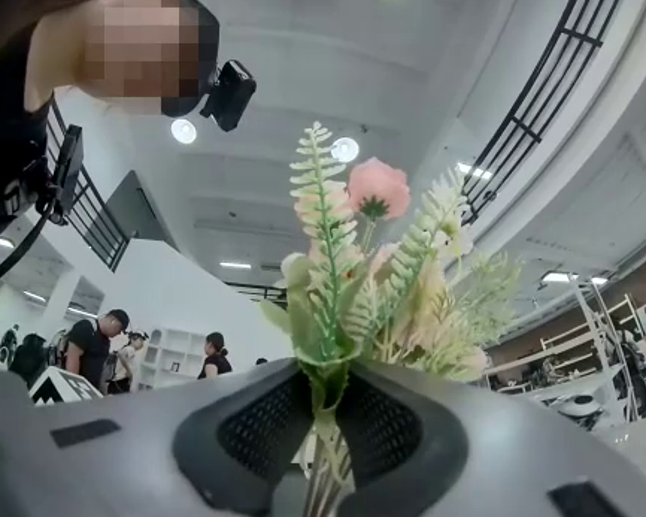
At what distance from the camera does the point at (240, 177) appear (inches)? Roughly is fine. 221
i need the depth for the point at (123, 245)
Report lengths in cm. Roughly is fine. 382
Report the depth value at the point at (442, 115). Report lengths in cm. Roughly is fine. 332
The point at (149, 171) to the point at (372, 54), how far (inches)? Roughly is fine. 205
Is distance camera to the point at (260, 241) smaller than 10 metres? yep
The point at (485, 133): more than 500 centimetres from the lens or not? nope
